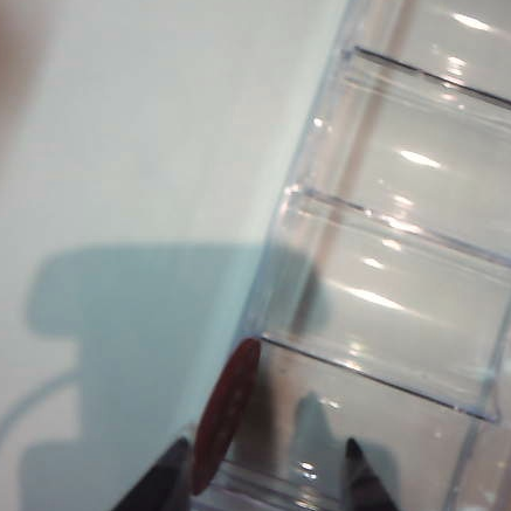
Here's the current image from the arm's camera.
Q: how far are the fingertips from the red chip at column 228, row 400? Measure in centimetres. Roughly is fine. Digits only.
3
